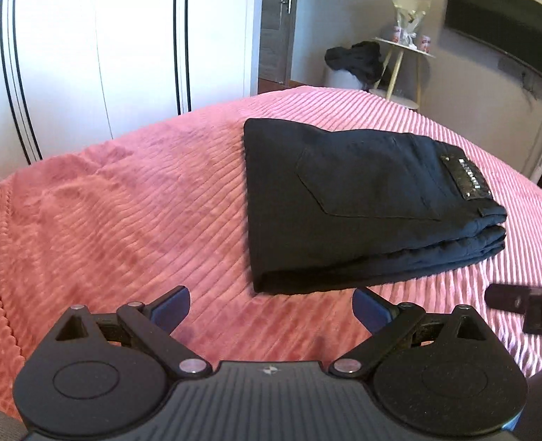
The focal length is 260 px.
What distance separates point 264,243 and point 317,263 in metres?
0.046

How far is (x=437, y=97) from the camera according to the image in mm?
1693

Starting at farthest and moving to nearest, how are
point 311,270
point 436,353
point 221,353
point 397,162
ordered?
point 397,162
point 311,270
point 221,353
point 436,353

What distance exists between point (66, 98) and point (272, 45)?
265.1 centimetres

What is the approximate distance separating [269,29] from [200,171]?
3.202 m

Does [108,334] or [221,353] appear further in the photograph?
[221,353]

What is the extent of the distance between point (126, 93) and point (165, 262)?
3.804 feet

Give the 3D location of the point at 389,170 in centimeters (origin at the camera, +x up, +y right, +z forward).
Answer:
(6.1, 14.2, 29.5)

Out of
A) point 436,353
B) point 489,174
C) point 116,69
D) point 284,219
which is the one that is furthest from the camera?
point 116,69

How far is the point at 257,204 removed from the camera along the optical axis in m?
0.253

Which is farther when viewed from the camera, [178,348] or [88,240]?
[88,240]

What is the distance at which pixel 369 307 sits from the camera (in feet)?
0.380

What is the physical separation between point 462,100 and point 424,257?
6.994 ft

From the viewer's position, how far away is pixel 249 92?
1519mm

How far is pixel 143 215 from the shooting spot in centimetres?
27.6

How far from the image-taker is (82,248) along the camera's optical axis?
0.770ft

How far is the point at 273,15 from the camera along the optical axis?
246.4cm

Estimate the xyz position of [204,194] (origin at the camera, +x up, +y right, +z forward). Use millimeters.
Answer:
(31, -78, 306)

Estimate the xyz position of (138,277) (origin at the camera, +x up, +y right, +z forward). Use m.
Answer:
(-0.051, -0.120, 0.216)

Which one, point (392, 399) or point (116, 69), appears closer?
point (392, 399)

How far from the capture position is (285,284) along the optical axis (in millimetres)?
211

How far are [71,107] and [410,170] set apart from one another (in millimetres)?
1272

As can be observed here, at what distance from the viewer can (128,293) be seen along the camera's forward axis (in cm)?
20.1
